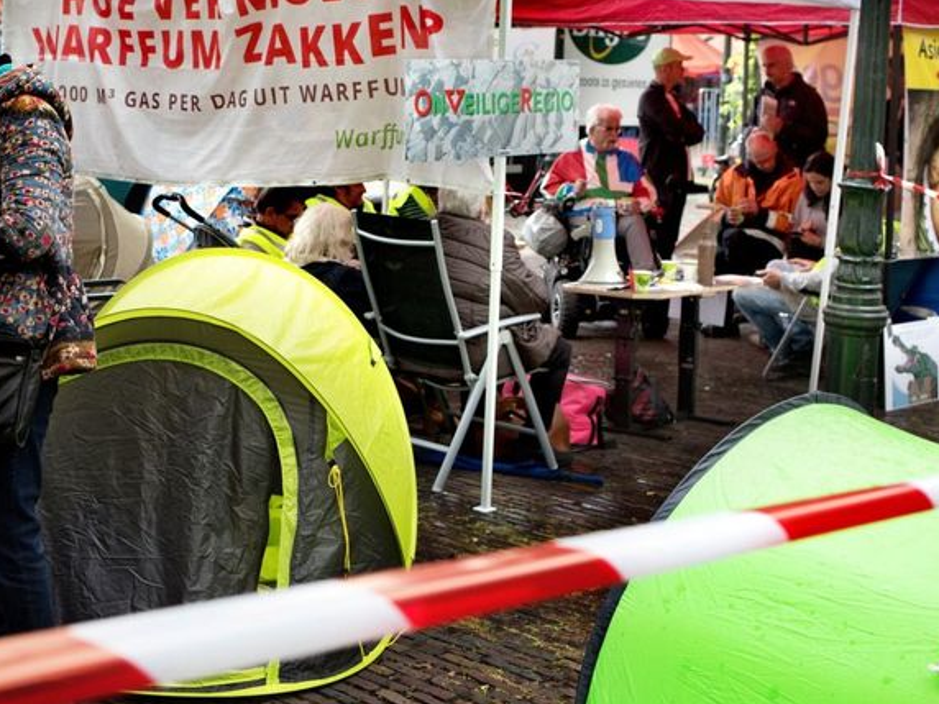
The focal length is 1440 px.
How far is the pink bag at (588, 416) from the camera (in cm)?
717.2
